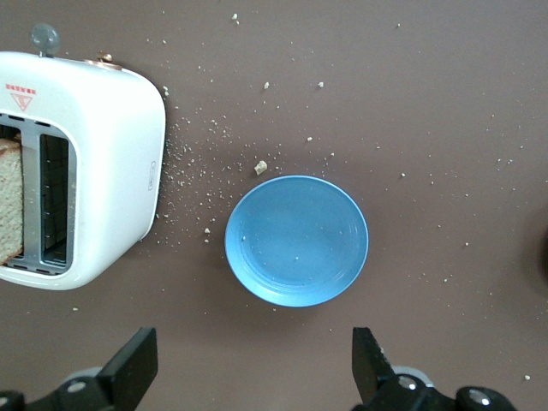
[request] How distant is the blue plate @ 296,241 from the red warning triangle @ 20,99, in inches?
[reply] 13.5 inches
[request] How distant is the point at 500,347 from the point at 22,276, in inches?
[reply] 26.2 inches
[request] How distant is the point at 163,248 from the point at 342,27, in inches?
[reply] 15.0 inches
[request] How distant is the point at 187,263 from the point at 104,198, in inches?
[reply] 8.2 inches
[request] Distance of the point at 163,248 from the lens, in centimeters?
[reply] 48.9 centimeters
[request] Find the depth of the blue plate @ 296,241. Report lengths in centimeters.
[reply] 47.4 centimeters
